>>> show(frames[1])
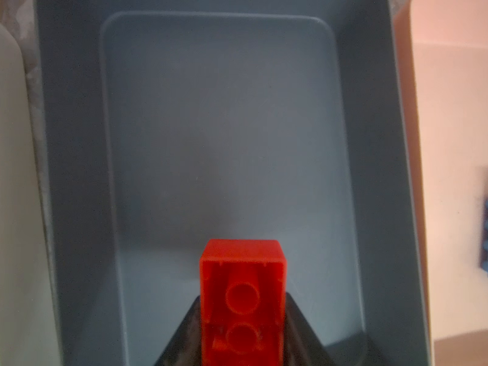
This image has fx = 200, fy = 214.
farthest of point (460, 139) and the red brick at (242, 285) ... point (460, 139)
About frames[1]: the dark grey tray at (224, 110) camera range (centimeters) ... 14.5
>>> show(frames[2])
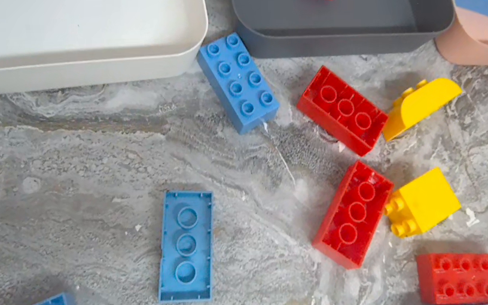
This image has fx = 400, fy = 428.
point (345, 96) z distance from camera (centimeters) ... 30.6
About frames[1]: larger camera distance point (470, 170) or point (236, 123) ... point (470, 170)
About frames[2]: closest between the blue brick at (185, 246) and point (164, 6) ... blue brick at (185, 246)
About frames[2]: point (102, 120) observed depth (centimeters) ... 28.8
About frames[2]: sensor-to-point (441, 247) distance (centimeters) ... 29.8
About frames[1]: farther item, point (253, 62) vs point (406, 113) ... point (253, 62)
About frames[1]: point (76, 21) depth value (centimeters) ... 11.4
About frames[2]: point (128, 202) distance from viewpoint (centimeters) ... 27.5
